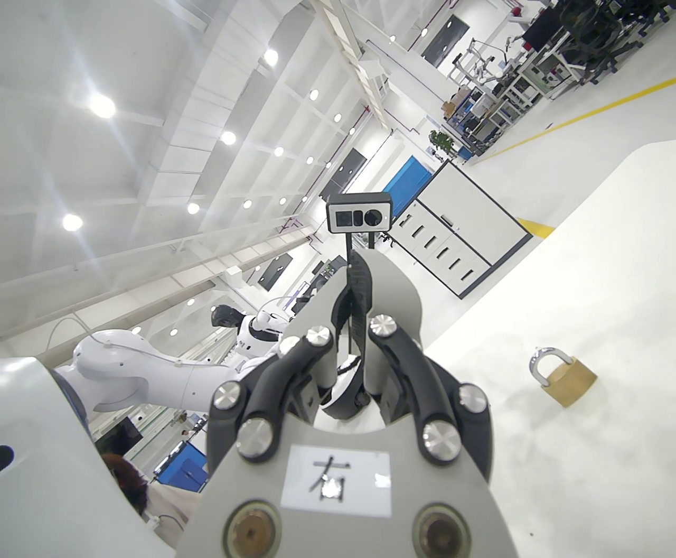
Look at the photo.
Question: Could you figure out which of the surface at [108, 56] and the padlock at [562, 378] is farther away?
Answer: surface at [108, 56]

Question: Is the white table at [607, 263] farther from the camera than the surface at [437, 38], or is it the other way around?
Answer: surface at [437, 38]

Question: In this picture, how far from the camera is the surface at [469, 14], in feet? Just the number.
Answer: 17.3

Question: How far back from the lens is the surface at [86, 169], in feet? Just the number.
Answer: 9.0

